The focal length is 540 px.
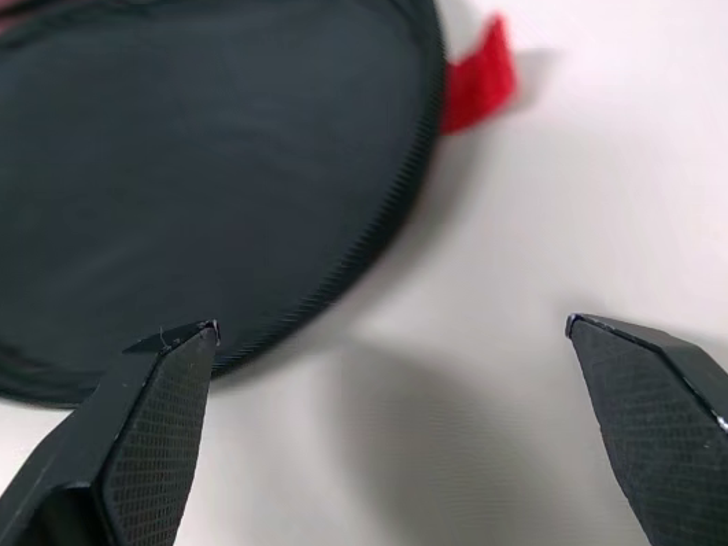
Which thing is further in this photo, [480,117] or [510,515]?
[480,117]

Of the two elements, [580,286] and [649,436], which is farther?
[580,286]

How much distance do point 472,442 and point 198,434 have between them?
0.178ft

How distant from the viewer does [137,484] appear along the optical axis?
64mm

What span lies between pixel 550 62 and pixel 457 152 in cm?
4.2

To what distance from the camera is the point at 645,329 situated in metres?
0.089

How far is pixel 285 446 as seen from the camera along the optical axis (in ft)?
0.386

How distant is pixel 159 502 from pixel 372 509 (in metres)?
0.051

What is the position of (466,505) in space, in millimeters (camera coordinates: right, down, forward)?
(20, 45, 103)

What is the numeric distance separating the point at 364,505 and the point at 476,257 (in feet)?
0.205

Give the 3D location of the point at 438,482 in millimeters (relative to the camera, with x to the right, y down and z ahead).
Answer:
(15, 42, 107)

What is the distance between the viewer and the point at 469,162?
0.146 meters

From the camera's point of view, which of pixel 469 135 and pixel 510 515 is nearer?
pixel 510 515

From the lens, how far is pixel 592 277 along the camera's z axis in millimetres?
123

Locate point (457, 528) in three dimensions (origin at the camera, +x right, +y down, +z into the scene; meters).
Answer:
(0.018, 0.049, 0.102)

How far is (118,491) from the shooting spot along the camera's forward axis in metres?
0.059

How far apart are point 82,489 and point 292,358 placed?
0.242 feet

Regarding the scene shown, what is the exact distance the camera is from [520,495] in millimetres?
102

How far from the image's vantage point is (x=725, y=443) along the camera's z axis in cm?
6.4

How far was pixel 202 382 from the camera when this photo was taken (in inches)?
3.69

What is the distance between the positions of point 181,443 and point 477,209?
0.300ft
